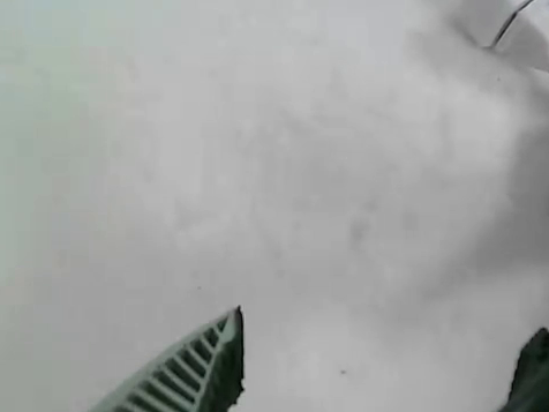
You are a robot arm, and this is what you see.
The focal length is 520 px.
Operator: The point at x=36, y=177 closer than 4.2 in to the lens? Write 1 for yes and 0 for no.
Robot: 0
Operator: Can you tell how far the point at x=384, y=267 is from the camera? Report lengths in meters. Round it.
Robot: About 0.19 m.
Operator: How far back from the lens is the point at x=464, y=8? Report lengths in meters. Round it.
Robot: About 0.21 m.
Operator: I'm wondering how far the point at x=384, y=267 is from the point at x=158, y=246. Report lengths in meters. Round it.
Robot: It's about 0.09 m.
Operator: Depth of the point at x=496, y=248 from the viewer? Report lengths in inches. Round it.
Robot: 7 in from the camera.
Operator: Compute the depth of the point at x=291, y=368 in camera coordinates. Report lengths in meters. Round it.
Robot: Close to 0.18 m.
